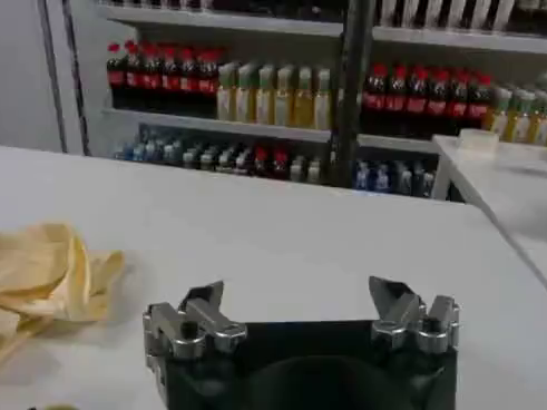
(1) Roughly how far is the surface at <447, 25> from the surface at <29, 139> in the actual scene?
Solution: 2.31 m
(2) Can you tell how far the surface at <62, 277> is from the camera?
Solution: 0.34 m
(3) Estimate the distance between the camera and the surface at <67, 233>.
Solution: 0.38 m
